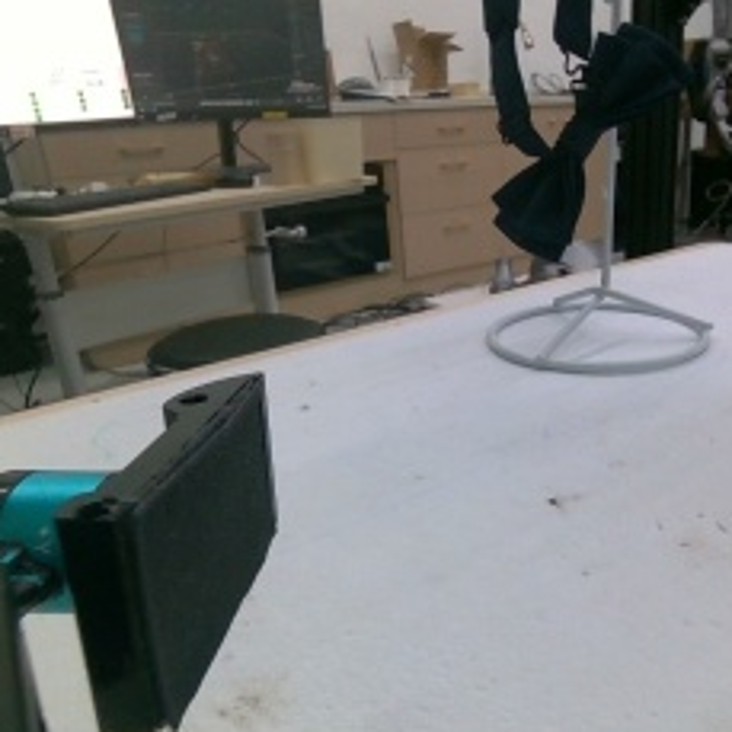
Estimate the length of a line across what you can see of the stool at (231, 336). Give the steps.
True span ≈ 28.9 cm
Edge pixels: (148, 356), (304, 319)
Span in pixels = √((304 - 148)² + (356 - 319)²) = 160 px
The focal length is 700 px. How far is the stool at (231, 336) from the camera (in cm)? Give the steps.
Distance = focal length × true span / span in pixels = 700 × 28.9 / 160 = 126.4 cm
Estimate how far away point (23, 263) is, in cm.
230.3
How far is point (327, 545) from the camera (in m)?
0.233
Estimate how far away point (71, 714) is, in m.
0.169
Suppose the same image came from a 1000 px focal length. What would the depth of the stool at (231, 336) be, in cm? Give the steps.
Distance = focal length × true span / span in pixels = 1000 × 28.9 / 160 = 180.6 cm
